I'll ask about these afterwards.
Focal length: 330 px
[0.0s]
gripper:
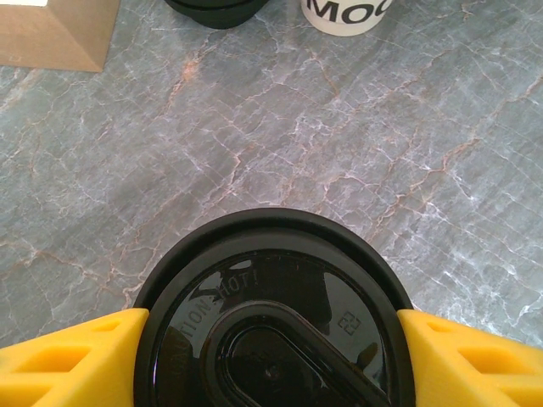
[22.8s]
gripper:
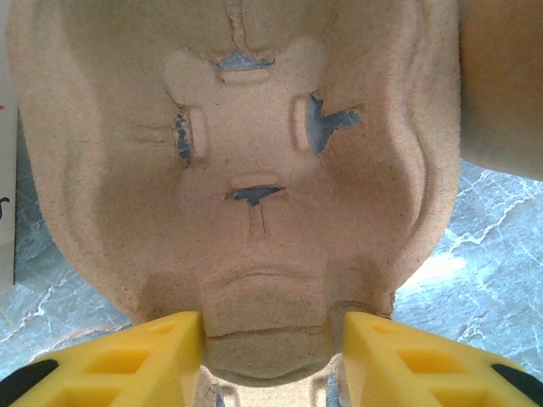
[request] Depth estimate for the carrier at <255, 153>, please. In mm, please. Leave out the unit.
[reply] 123
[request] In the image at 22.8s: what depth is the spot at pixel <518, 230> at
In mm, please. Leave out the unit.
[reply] 129
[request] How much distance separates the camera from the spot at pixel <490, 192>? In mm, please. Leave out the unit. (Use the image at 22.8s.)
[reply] 127
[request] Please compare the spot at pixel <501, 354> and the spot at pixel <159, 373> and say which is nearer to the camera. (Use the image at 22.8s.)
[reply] spot at pixel <159, 373>
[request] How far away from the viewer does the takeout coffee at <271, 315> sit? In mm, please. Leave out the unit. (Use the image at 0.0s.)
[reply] 84
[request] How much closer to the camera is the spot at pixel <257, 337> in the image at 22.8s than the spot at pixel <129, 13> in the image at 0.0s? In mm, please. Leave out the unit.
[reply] 153
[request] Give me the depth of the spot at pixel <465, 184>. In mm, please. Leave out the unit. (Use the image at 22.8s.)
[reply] 126
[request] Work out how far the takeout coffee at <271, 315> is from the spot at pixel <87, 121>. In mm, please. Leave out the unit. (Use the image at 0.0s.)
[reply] 205
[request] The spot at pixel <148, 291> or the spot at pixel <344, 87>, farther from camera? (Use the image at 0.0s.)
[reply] spot at pixel <344, 87>
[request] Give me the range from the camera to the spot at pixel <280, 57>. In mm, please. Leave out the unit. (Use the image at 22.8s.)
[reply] 119
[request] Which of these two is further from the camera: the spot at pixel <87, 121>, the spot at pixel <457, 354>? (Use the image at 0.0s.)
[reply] spot at pixel <87, 121>
